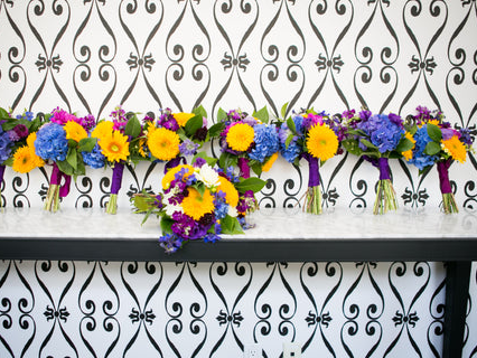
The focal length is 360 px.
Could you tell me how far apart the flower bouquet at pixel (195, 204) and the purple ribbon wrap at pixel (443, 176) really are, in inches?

36.6 in

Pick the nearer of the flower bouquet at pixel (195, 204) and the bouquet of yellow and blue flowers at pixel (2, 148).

the flower bouquet

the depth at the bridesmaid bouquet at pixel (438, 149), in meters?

1.226 m

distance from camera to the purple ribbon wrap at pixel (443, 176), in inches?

50.7 in

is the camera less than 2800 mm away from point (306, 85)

yes

